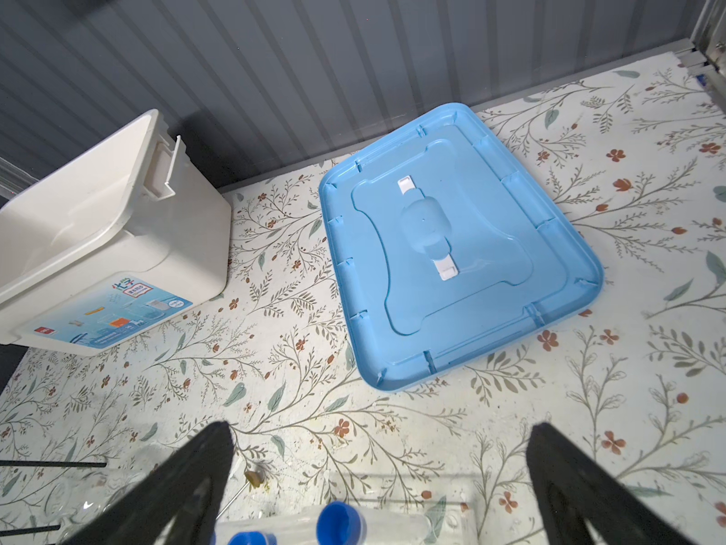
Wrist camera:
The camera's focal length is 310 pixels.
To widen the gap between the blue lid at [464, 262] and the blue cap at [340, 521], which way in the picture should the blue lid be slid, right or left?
Right
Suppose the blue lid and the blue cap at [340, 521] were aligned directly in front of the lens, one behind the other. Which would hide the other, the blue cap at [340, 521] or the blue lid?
The blue cap
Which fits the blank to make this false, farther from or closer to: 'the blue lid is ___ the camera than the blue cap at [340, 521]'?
Closer to
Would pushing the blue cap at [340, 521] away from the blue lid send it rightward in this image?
No
